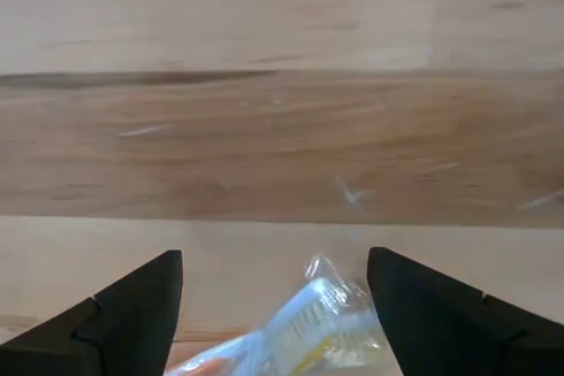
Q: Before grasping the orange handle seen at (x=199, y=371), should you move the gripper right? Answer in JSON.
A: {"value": false}
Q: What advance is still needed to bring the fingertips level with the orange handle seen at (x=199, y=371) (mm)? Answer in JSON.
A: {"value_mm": 21}
